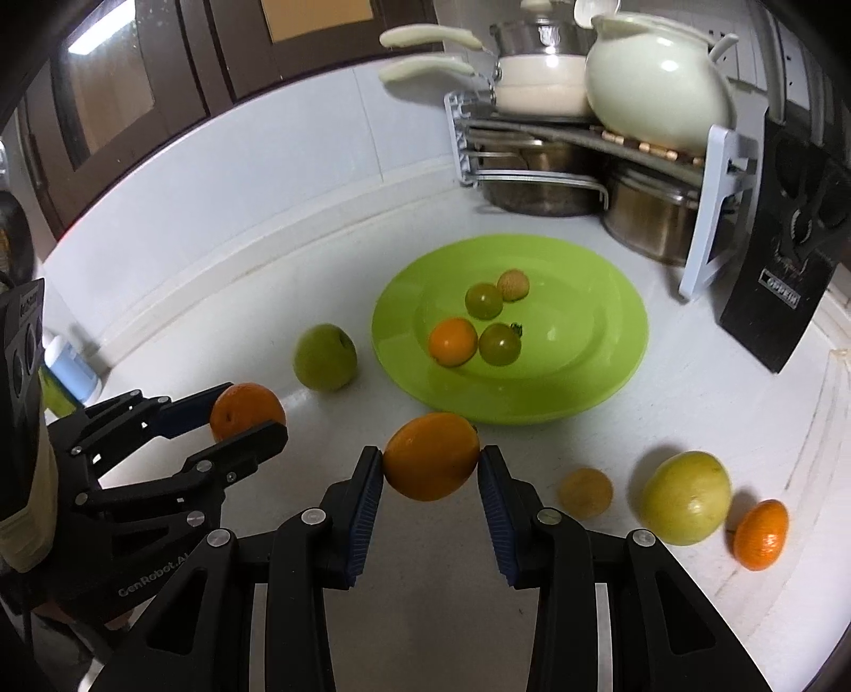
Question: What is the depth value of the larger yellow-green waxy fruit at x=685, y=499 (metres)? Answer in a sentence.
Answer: The depth of the larger yellow-green waxy fruit at x=685, y=499 is 0.105 metres.

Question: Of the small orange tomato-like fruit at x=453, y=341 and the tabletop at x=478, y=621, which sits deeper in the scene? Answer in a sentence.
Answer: When the small orange tomato-like fruit at x=453, y=341 and the tabletop at x=478, y=621 are compared by camera distance, the farther is the small orange tomato-like fruit.

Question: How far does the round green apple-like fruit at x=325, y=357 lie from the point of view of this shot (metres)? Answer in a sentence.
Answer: The estimated depth of the round green apple-like fruit at x=325, y=357 from the camera is 0.215 metres.

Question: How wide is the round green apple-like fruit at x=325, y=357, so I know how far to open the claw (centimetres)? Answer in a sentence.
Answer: The breadth of the round green apple-like fruit at x=325, y=357 is about 4.8 centimetres.

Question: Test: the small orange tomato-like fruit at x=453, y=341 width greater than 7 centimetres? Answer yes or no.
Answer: No

